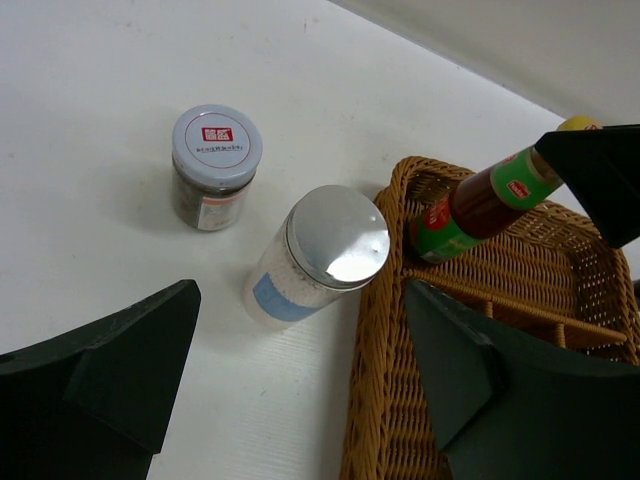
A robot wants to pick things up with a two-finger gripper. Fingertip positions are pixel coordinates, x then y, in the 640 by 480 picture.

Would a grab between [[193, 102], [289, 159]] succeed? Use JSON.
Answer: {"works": false, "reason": "slips"}

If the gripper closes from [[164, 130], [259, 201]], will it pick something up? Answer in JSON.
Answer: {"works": true}

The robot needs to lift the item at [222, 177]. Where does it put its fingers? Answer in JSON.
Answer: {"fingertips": [[156, 149], [267, 177]]}

